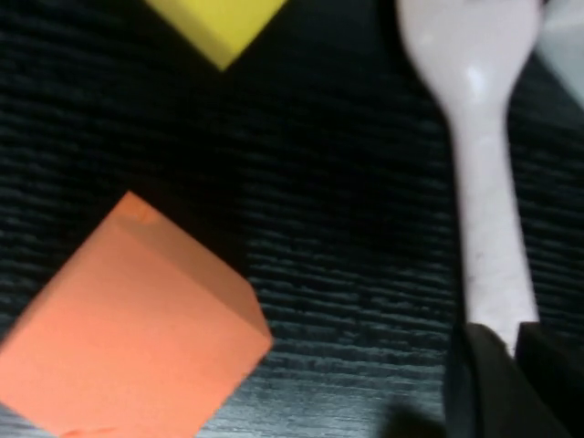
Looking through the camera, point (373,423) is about 15 cm away.
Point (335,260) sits 14 cm from the camera.
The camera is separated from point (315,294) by 14 cm.
